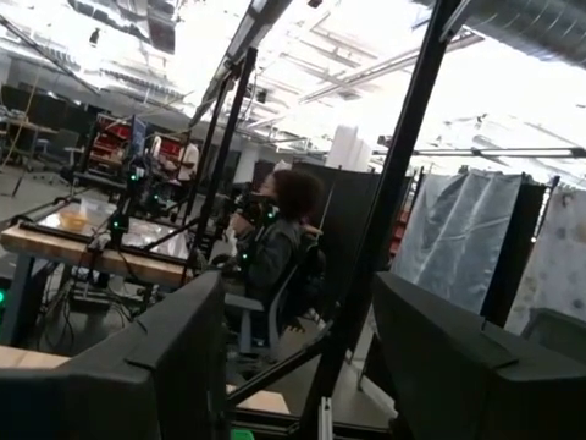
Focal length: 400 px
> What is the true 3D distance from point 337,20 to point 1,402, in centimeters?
Approximately 420.9 centimeters.
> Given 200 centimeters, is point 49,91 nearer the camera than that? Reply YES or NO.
NO.
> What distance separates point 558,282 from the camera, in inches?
Approximately 80.7 inches.
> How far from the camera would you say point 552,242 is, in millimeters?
Approximately 2126 millimeters.
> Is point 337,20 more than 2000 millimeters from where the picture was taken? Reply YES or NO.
YES.
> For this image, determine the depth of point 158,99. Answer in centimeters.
Approximately 507.5 centimeters.
